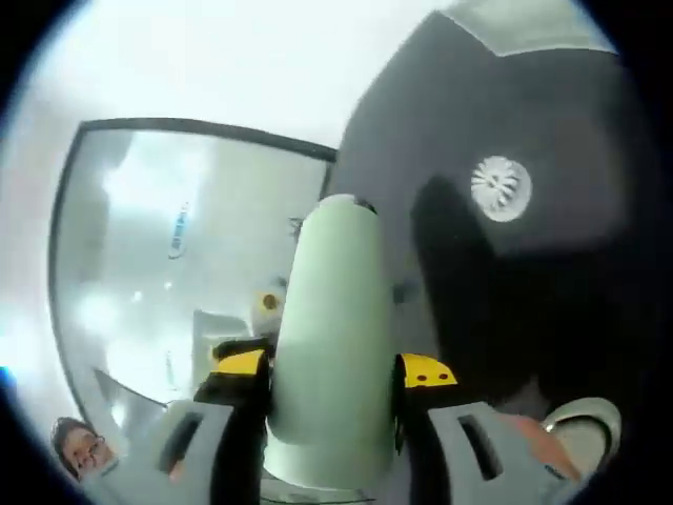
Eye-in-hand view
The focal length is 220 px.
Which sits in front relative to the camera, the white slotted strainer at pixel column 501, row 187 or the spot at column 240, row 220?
white slotted strainer at pixel column 501, row 187
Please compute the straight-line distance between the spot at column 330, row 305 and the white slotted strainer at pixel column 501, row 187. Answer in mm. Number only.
111
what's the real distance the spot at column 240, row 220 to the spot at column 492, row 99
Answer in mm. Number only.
835
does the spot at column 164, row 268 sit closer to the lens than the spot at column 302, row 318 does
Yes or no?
no
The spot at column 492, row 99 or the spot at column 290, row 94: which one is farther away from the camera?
spot at column 290, row 94
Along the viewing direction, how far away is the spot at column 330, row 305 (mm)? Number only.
87
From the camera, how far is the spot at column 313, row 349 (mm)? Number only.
79
